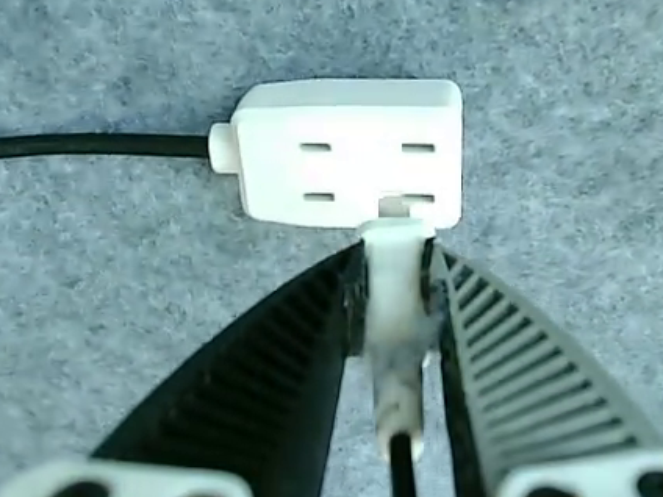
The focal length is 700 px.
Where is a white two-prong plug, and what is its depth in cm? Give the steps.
Pixel: (397, 285)
Endpoints: (400, 218), (400, 433)
Apparent size = 433 - 218 = 215 px
Actual size ≈ 3.8 cm
Distance = focal length * actual size / apparent size = 700 * 3.8 / 215 = 12.4 cm
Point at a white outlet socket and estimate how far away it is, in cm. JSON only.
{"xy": [351, 149], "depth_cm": 15.2}
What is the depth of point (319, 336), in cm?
10.6
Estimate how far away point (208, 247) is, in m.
0.182
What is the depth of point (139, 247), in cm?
18.1
